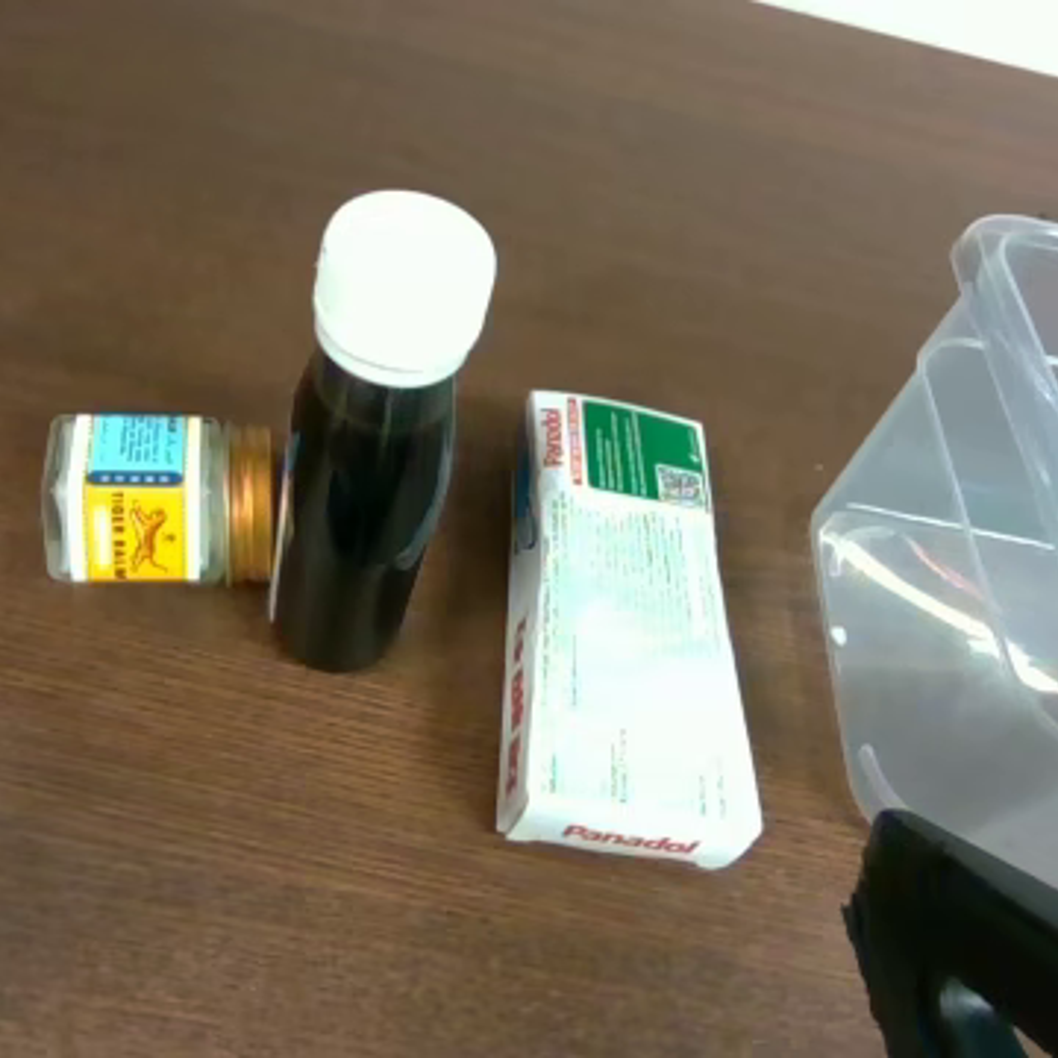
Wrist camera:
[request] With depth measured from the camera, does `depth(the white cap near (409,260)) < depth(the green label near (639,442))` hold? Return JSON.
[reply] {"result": "yes"}
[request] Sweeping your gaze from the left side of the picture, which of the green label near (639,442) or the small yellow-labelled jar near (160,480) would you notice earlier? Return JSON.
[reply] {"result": "the small yellow-labelled jar"}
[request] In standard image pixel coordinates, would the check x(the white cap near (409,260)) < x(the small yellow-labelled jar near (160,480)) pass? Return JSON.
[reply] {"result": "no"}
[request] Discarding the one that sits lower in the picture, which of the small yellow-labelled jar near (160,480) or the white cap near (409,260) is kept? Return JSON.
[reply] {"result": "the white cap"}
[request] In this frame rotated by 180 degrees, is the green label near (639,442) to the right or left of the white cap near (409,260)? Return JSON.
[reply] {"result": "left"}
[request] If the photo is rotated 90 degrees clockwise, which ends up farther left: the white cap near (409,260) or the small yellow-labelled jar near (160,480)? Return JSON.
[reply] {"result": "the small yellow-labelled jar"}
